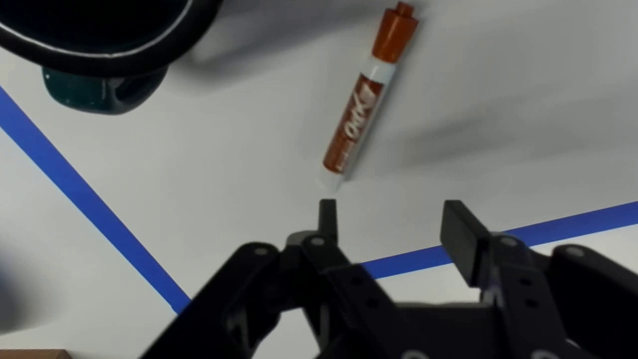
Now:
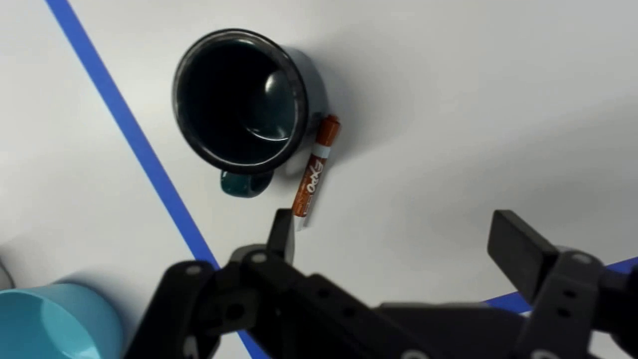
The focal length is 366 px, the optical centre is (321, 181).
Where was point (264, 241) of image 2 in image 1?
[162, 165]
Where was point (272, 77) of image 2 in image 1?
out of view
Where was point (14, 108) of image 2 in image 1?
out of view
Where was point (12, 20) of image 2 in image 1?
out of view
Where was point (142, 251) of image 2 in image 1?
out of view
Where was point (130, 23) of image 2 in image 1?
out of view
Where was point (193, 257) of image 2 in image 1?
[50, 183]
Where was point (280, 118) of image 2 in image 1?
out of view
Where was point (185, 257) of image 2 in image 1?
[36, 182]
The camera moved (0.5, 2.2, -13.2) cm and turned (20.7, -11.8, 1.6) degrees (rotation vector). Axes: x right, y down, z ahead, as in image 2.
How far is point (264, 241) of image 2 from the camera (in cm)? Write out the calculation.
Match in image 1: (162, 165)
Lens distortion: small
Corrected for the turn = (162, 165) rotated by (-20.7, 11.8, -1.6) degrees = (242, 302)
Parallax in y = 302 - 241 = 61 px
Pixels from centre = 302 - 181 = 121 px
Depth = (focal length × move down - pixels from centre × move ahead) / parallax = (366 × 2.2 - 121 × (-13.2)) / 61 = (805.2 - (-1597.2)) / 61 = 2402.4 / 61 = 39.4 cm
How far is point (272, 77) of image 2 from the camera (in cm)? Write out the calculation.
Match in image 1: out of view, so can't triangulate
Depth ≈ 33.0 cm
